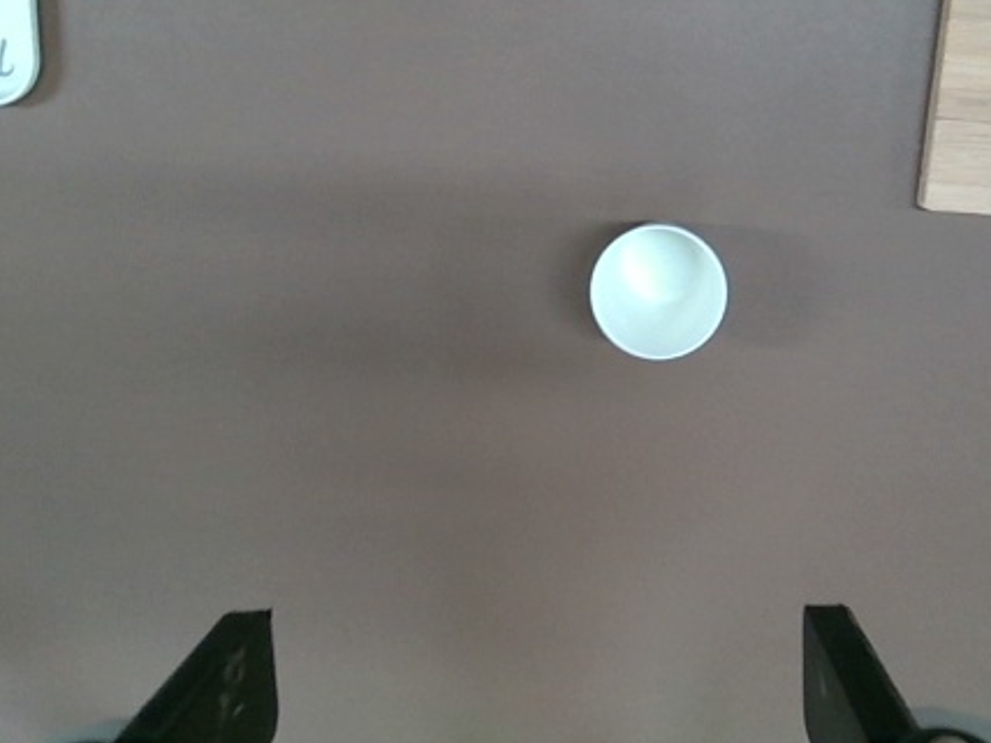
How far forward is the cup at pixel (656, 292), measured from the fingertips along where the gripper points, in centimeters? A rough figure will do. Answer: Approx. 38 centimeters
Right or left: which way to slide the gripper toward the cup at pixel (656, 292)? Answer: Right
